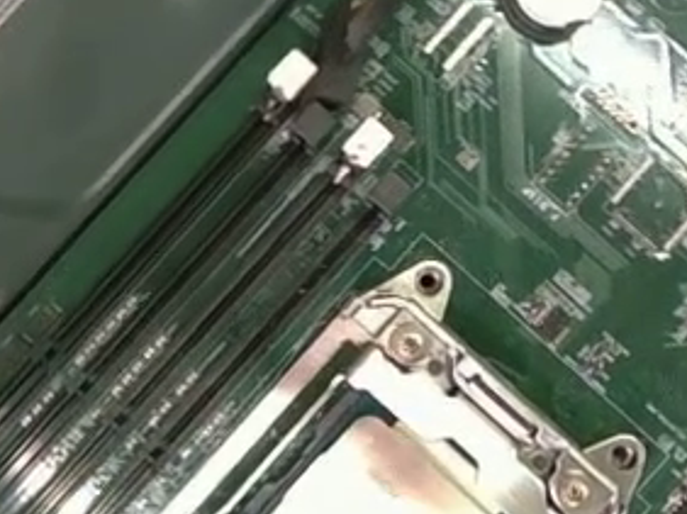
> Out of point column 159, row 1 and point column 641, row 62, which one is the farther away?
point column 641, row 62
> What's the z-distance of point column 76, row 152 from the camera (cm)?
17.4 cm
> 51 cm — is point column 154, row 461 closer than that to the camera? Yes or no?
yes
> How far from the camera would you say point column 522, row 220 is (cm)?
20.8 cm
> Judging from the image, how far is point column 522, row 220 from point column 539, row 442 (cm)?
4.7 cm
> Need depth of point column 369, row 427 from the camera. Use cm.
20.1 cm
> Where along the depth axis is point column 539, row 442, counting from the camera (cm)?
20.4 cm
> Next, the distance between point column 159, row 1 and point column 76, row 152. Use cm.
3.9 cm
